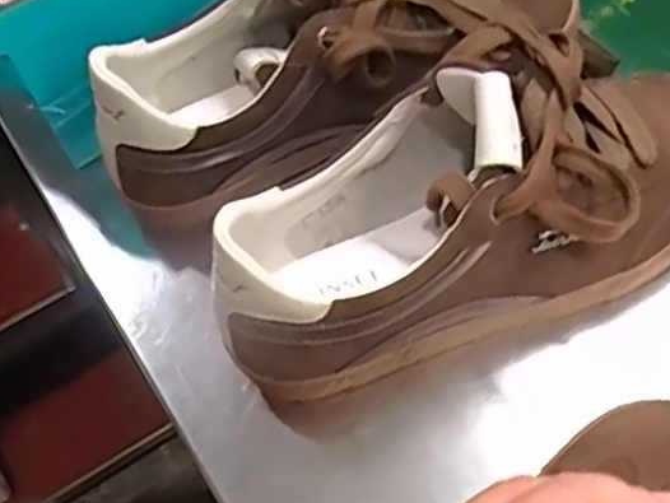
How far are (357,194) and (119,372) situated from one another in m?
0.88

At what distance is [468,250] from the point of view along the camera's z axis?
322 mm

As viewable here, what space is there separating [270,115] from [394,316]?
0.384 feet

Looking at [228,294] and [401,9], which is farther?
[401,9]

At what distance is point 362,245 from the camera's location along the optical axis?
396mm

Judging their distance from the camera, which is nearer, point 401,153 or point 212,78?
point 401,153

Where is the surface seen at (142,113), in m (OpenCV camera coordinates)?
(-0.086, -0.062, 0.373)

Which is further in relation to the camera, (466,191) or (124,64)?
(124,64)

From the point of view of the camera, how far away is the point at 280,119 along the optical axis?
15.33 inches

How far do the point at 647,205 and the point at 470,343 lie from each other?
0.10 meters

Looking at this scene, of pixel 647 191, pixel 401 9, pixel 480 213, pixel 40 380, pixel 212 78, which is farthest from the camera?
pixel 40 380

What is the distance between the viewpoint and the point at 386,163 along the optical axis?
1.234 feet

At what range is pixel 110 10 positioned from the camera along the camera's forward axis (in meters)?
0.41

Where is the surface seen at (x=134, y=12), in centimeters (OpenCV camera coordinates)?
(-10.0, -11.9, 41.5)

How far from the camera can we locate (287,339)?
1.098ft

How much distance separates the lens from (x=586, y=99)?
0.37 meters

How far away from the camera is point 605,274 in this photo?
1.171ft

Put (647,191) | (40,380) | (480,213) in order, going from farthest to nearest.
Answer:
(40,380) → (647,191) → (480,213)

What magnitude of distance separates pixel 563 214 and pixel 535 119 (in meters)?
0.04

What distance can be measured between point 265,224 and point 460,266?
8.8 cm

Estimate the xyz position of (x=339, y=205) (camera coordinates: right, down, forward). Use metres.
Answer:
(0.002, -0.021, 0.381)

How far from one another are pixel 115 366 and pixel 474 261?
3.038 feet

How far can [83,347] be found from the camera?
1128 mm
